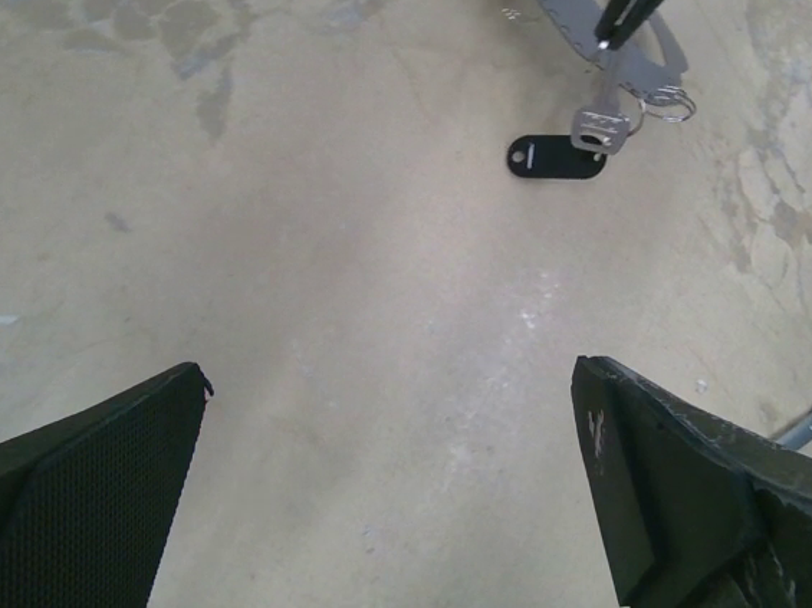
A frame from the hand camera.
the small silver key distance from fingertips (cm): 18.2
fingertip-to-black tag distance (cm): 19.4
